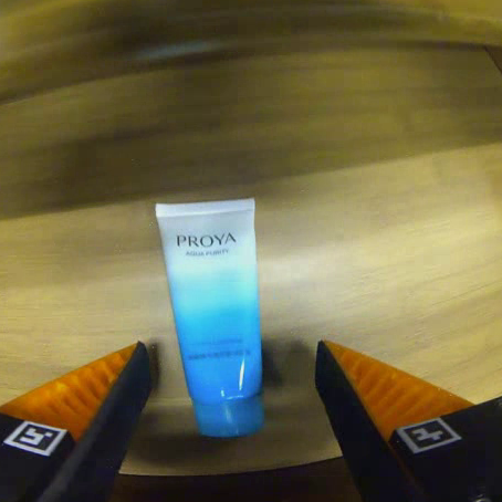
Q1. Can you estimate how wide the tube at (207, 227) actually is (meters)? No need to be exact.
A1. about 0.04 m

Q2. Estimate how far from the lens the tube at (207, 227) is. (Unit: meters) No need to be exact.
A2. about 0.17 m

